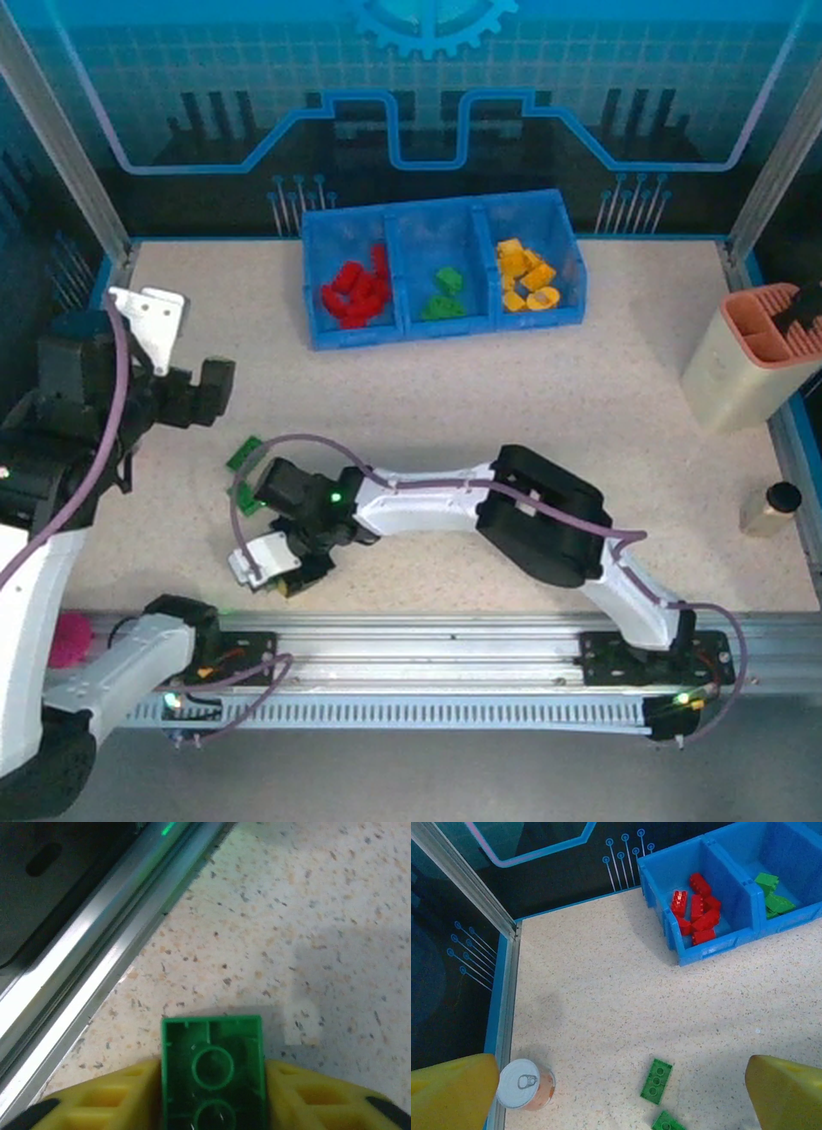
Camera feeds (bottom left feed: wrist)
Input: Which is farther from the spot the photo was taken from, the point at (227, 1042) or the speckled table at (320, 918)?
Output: the speckled table at (320, 918)
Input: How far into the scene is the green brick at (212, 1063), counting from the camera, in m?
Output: 0.082 m
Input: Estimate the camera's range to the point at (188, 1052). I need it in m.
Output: 0.085 m
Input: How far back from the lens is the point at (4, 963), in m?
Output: 0.083 m
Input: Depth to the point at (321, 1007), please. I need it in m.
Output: 0.108 m
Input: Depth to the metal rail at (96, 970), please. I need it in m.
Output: 0.099 m
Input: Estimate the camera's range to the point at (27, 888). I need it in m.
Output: 0.089 m
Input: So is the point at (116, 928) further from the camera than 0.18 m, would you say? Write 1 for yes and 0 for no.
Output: 0
